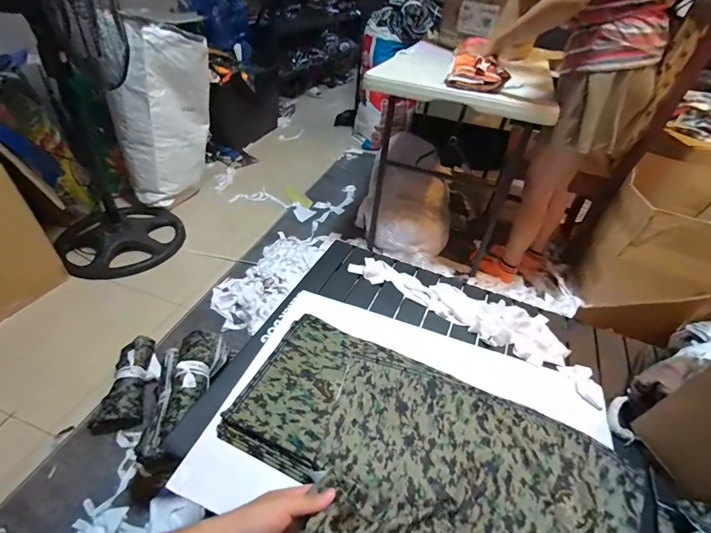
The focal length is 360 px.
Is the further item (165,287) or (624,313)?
(165,287)

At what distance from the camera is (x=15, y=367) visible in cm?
113.9

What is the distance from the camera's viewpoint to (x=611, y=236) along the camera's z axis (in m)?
1.382

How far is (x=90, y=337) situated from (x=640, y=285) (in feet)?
6.236

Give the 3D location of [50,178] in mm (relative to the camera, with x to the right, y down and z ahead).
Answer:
(-1381, -400, 1634)

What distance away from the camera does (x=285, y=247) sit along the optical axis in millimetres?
1685

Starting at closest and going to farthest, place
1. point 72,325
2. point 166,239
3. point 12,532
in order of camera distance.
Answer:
point 12,532, point 72,325, point 166,239

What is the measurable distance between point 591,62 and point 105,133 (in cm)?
207.4

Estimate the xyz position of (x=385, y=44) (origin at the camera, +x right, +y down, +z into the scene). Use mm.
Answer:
(189, -1401, 2280)

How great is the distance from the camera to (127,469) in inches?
36.65

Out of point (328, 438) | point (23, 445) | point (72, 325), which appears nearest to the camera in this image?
point (328, 438)

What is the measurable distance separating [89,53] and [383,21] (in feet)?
5.560

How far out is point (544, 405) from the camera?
2.164 feet

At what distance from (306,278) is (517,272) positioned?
1148 mm

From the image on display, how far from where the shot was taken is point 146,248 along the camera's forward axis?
1610mm

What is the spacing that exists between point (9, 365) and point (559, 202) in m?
2.002

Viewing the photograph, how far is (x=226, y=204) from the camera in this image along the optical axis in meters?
2.027

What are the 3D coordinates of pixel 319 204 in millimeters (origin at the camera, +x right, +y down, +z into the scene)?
(-201, -347, 2022)

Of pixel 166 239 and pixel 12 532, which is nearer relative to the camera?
pixel 12 532

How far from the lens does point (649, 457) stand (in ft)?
1.898

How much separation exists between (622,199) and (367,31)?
189.9 centimetres

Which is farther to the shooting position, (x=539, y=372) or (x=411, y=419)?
(x=539, y=372)

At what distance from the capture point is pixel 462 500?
506mm
